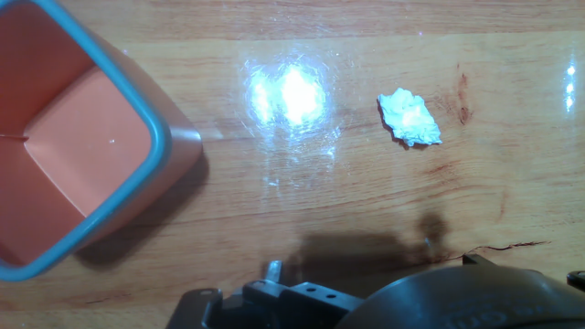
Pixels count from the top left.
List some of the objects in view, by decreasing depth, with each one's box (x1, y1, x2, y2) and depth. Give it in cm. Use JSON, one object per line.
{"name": "orange bin", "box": [0, 0, 201, 281], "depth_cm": 41.9}
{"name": "crumpled white paper", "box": [378, 88, 442, 146], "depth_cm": 40.7}

